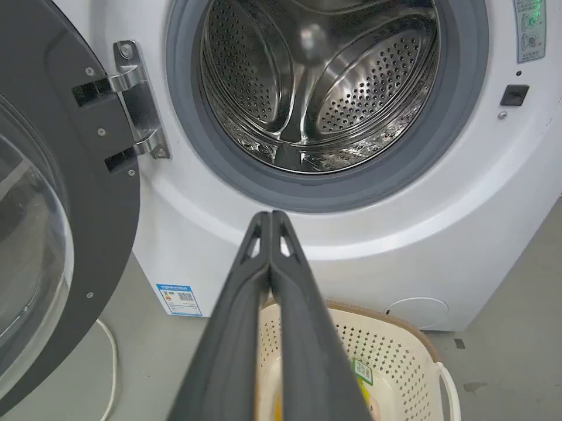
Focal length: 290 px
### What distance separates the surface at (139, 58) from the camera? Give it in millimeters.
Somewhere near 329 mm.

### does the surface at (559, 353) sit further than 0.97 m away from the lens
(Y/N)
N

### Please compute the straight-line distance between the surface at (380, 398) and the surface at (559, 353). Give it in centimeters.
~38.5 cm

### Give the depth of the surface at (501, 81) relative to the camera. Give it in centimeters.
Approximately 30.4 cm.

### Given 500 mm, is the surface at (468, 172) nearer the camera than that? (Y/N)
Y

